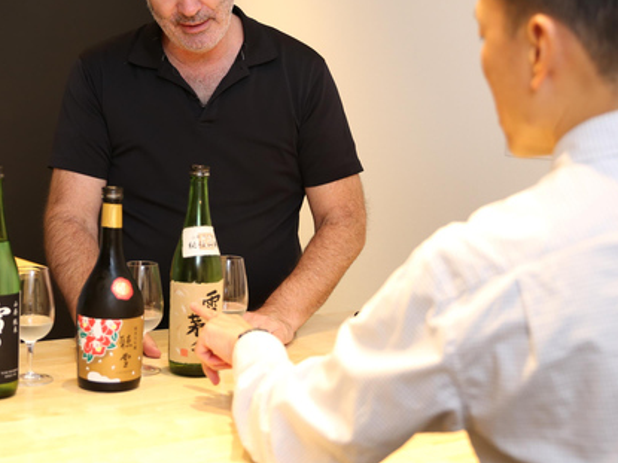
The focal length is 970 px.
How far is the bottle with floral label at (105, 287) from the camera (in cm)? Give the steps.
Opposite edges: (110, 185), (109, 391)
Actual span ≈ 32.5 cm
Span in pixels = √((110 - 109)² + (391 - 185)²) = 206 px
Depth = focal length · actual span / span in pixels = 970 · 32.5 / 206 = 153.0 cm
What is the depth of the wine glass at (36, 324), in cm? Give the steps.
Opposite edges: (36, 264), (36, 384)
Actual span ≈ 18.7 cm
Span in pixels = 384 - 264 = 120 px
Depth = focal length · actual span / span in pixels = 970 · 18.7 / 120 = 151.2 cm
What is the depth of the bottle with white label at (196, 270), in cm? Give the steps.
Opposite edges: (199, 164), (195, 376)
Actual span ≈ 36.0 cm
Span in pixels = √((199 - 195)² + (376 - 164)²) = 212 px
Depth = focal length · actual span / span in pixels = 970 · 36.0 / 212 = 164.7 cm
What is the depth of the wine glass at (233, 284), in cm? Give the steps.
Opposite edges: (235, 255), (236, 314)
Actual span ≈ 10.1 cm
Span in pixels = √((236 - 235)² + (314 - 255)²) = 59 px
Depth = focal length · actual span / span in pixels = 970 · 10.1 / 59 = 166.1 cm
